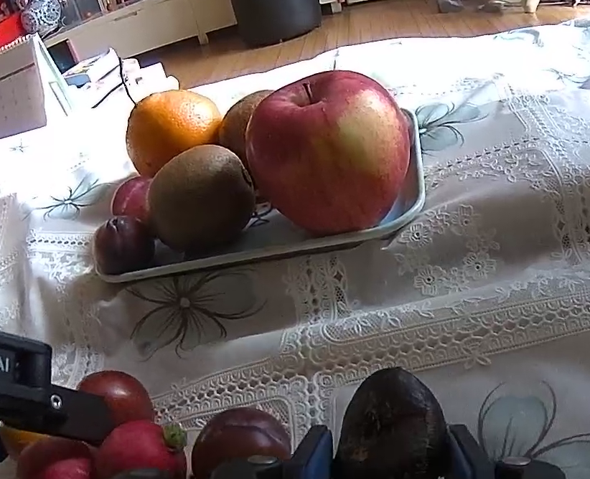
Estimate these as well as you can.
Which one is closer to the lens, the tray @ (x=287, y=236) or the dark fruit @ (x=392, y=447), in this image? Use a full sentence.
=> Between the tray @ (x=287, y=236) and the dark fruit @ (x=392, y=447), the one more in the foreground is the dark fruit.
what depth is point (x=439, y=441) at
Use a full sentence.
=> Looking through the camera, point (x=439, y=441) is about 120 mm away.
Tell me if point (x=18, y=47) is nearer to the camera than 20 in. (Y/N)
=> N
